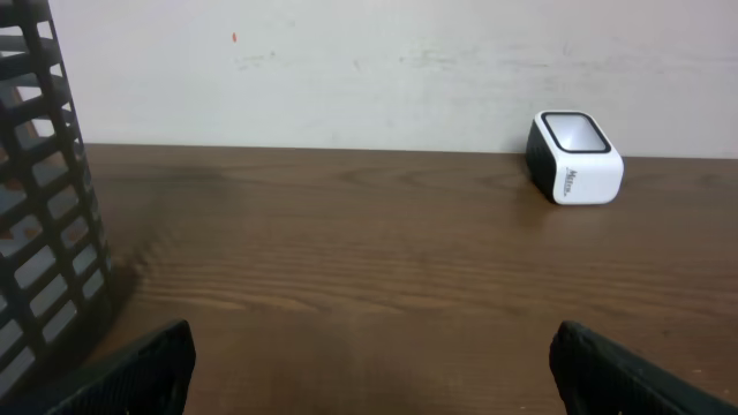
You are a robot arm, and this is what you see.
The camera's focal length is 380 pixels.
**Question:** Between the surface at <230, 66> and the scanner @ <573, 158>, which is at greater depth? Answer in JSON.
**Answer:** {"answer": "surface at <230, 66>"}

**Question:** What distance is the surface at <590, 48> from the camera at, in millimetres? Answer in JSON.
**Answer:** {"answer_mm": 535}

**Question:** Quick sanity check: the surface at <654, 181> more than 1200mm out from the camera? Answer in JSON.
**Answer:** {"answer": false}

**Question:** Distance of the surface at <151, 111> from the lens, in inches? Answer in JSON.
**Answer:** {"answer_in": 23.1}

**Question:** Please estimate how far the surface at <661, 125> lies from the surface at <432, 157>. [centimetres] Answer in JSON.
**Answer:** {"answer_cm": 37.0}

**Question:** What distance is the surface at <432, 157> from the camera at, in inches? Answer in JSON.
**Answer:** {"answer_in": 23.4}

